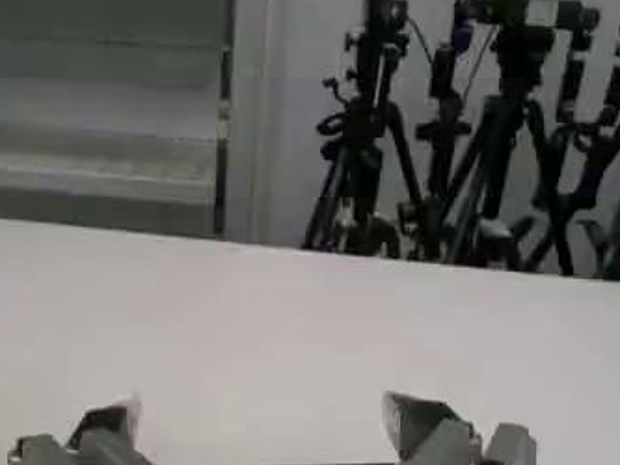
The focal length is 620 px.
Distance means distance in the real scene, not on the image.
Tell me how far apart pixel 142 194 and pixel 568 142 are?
35.30 inches

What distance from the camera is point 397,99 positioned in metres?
1.557

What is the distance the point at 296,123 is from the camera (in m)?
1.561

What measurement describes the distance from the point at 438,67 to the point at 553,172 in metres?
0.340

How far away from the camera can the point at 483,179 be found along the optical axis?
1.233 metres

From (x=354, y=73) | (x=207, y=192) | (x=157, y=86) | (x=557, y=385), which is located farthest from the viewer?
(x=157, y=86)

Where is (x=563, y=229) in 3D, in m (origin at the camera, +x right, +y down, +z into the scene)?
(0.513, -0.003, 1.314)

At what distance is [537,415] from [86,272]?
383mm

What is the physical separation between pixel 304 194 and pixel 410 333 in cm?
113.7

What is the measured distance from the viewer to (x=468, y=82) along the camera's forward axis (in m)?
1.385

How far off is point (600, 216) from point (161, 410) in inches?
52.70

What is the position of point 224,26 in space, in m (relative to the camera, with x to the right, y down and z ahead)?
(-0.129, -0.303, 0.931)

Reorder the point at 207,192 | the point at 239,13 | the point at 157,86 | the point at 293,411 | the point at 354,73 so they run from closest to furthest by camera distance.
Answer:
1. the point at 293,411
2. the point at 239,13
3. the point at 207,192
4. the point at 354,73
5. the point at 157,86

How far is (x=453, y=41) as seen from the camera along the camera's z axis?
1.155 m

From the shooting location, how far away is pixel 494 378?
0.436 metres

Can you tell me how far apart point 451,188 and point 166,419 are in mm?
989

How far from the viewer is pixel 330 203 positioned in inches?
46.76

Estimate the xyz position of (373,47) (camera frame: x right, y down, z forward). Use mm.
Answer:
(106, -320, 1115)

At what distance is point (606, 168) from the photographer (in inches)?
52.83

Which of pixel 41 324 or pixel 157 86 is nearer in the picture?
pixel 41 324

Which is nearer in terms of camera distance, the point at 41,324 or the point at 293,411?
the point at 293,411

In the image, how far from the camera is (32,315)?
17.80 inches

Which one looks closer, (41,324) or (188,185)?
(41,324)
